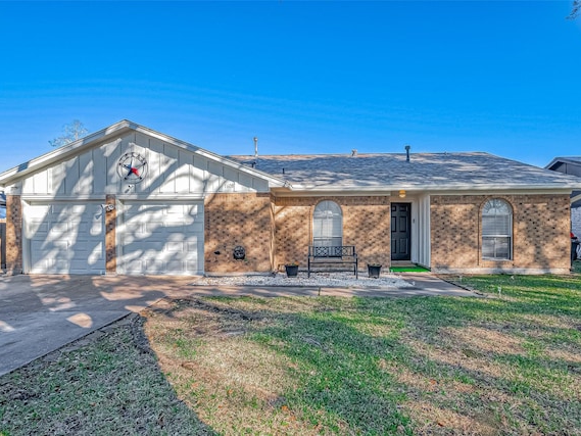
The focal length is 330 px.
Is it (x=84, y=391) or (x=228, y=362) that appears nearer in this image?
(x=84, y=391)

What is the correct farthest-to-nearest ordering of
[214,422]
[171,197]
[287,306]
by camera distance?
[171,197]
[287,306]
[214,422]

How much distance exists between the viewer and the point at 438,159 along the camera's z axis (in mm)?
13430

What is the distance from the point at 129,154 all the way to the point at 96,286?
12.8 feet

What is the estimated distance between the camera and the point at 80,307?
601 cm

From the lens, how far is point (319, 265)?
10.3 metres

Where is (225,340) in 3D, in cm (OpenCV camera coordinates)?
(-86, 161, 431)

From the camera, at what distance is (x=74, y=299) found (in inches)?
263

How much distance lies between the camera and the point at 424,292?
732 cm

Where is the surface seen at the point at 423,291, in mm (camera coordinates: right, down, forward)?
(3015, 1665, 7439)

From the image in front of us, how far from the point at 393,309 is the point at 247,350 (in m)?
2.98

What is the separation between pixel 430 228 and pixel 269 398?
9.00 meters

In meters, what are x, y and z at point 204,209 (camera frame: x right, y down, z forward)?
(-2.51, -0.24, 9.62)

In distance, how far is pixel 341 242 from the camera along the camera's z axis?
10.4 meters

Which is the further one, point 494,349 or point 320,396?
point 494,349

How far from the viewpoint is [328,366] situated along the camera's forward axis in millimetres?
3487

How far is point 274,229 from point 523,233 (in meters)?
7.78

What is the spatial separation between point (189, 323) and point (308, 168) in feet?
27.2

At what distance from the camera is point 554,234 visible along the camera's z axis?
33.4 feet

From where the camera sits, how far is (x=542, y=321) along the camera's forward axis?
511cm

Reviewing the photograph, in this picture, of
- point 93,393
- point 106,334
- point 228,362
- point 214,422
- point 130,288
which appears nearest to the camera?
point 214,422

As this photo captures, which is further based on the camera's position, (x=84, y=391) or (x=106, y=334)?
(x=106, y=334)

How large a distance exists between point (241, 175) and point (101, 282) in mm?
4680
